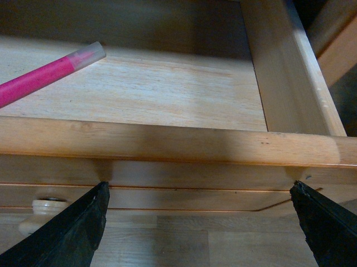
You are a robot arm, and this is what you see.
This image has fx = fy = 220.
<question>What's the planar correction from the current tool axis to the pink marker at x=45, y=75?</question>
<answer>12.9 centimetres left, then 1.8 centimetres up.</answer>
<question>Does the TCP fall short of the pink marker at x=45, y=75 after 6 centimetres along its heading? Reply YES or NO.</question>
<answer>YES.</answer>
